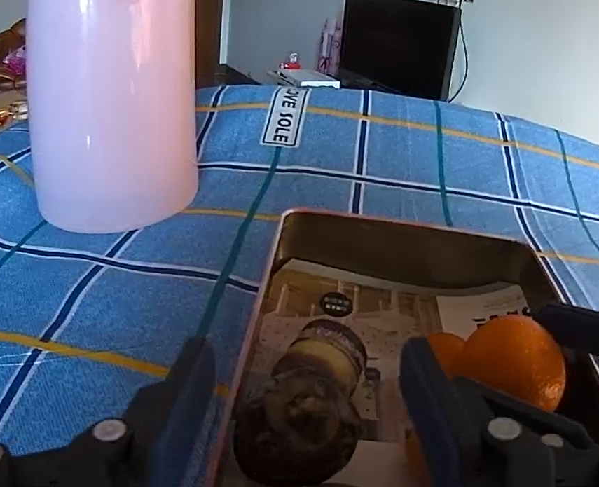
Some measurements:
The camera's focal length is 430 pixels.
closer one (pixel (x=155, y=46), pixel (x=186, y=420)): Pixel (x=186, y=420).
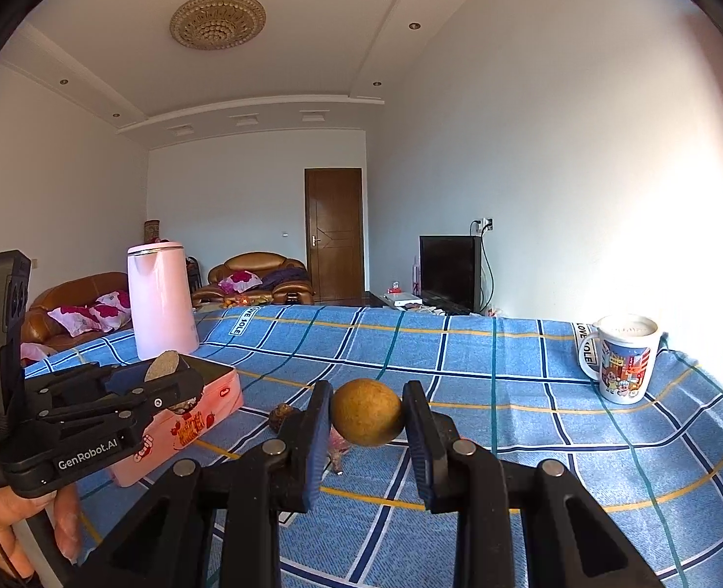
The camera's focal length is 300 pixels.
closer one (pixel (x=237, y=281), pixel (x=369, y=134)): Pixel (x=237, y=281).
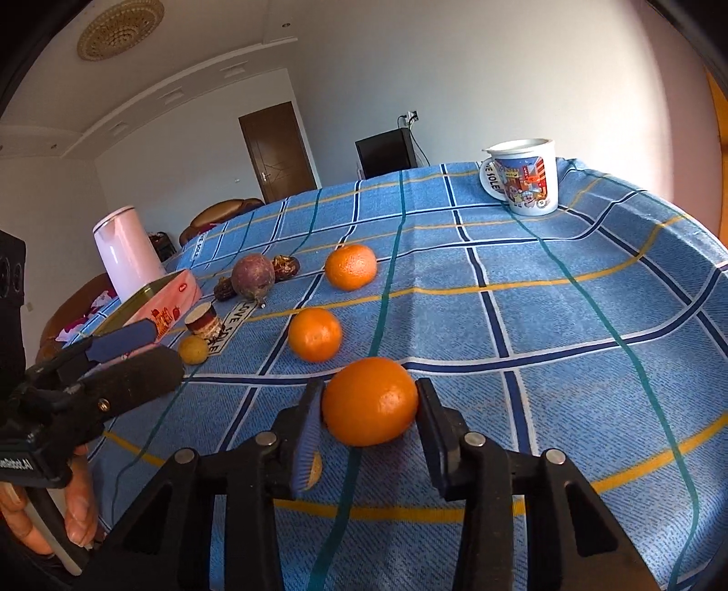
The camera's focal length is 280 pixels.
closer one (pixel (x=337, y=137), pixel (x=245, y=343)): Pixel (x=245, y=343).
